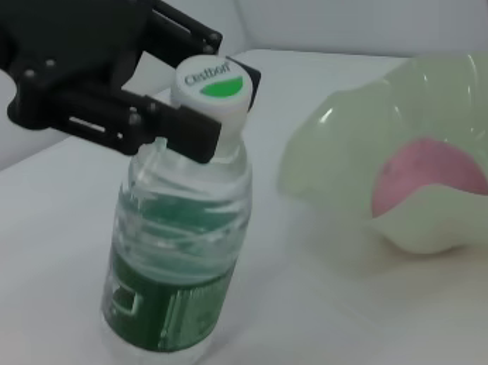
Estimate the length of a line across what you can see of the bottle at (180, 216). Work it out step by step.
True size ~ 14.3 cm
Edge pixels: (147, 352), (221, 56)
Size in the image = sqrt((221 - 147)**2 + (352 - 56)**2) = 305 px
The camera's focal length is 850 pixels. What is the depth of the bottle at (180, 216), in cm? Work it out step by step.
Depth = focal length * true size / size in the image = 850 * 14.3 / 305 = 39.9 cm
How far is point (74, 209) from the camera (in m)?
0.716
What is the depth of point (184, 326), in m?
0.392
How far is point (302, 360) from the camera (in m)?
0.411
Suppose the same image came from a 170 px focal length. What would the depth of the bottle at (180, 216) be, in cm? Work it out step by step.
Depth = focal length * true size / size in the image = 170 * 14.3 / 305 = 8.0 cm
